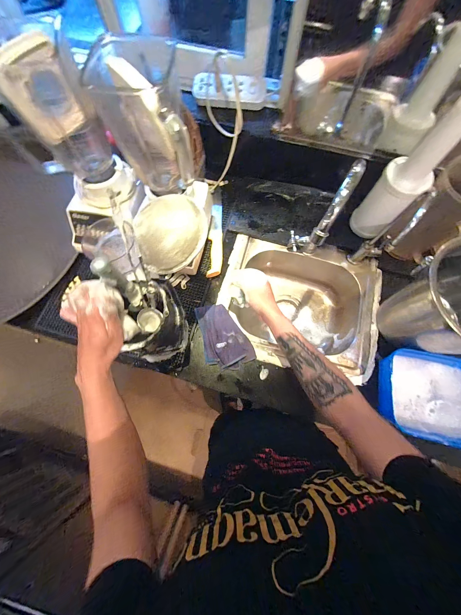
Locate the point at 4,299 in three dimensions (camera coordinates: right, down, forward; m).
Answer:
(-0.791, -0.029, 0.780)

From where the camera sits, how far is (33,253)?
0.85 m

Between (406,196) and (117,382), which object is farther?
(117,382)

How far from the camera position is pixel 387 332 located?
53.4cm

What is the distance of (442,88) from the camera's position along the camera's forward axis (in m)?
0.48

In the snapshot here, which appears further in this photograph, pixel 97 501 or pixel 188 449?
pixel 188 449

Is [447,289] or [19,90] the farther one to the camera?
[447,289]

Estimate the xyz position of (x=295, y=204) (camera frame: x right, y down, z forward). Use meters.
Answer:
(0.192, -0.307, 0.662)

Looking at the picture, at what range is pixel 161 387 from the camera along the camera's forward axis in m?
1.36

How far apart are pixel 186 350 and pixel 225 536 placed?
1.154ft

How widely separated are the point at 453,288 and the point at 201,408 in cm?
130.1

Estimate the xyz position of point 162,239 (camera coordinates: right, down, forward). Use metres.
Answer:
(-0.097, -0.097, 0.318)

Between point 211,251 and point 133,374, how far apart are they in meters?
1.02

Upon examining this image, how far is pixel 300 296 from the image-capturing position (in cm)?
72.6

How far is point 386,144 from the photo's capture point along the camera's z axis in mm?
571

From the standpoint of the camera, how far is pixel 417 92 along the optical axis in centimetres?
50.7

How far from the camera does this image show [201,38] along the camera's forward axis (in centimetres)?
58.7

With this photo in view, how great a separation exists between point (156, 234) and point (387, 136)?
0.66 meters

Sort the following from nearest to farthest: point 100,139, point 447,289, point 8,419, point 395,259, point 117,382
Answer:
point 100,139 → point 447,289 → point 395,259 → point 117,382 → point 8,419

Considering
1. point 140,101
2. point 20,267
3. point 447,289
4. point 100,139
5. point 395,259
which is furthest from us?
point 20,267

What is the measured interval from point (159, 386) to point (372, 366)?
1.18 metres

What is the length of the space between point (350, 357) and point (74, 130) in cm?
71.8

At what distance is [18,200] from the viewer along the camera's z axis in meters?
0.80
